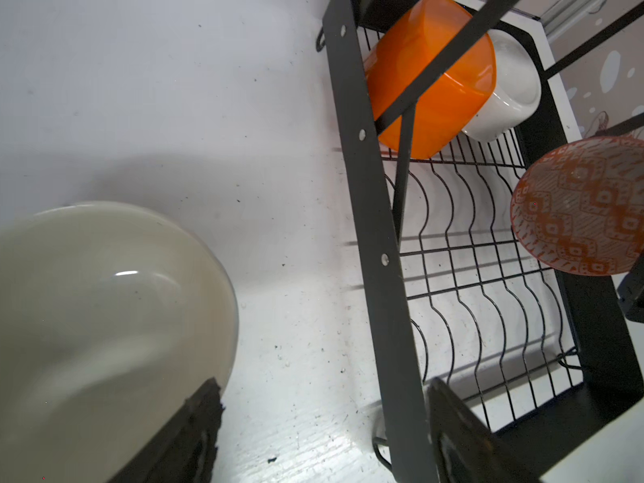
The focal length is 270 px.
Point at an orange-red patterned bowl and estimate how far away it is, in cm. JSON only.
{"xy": [587, 198], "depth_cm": 24.6}
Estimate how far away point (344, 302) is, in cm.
23.9
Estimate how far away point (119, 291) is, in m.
0.163
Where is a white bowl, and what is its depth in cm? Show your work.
Location: (512, 103)
Edges: (495, 138), (520, 43)
Apparent size = √((520 − 495)² + (138 − 43)²) = 98 px
Actual size ≈ 10.6 cm
Distance = focal length × actual size / apparent size = 270 × 10.6 / 98 = 29.2 cm
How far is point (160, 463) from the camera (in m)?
0.064
